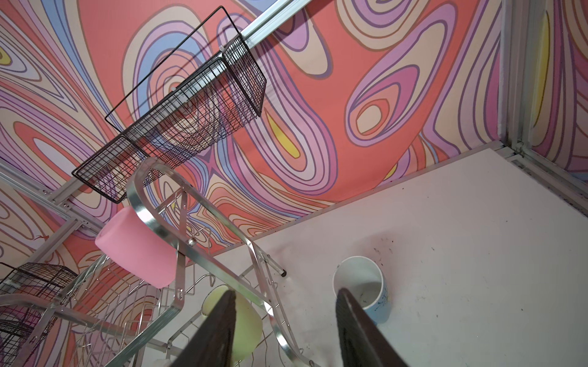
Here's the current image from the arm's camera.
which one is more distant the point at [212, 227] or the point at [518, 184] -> Given the point at [212, 227] and the point at [518, 184], the farther one from the lens is the point at [212, 227].
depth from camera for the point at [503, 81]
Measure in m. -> In this image, the depth of the point at [503, 81] is roughly 0.414 m.
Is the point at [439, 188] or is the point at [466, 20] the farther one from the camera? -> Between the point at [466, 20] and the point at [439, 188], the one that lies farther from the camera is the point at [439, 188].
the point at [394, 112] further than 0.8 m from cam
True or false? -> false
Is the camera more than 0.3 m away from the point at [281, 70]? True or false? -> true
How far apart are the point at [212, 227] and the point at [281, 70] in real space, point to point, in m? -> A string stretched from the point at [212, 227] to the point at [281, 70] would measure 0.544 m.
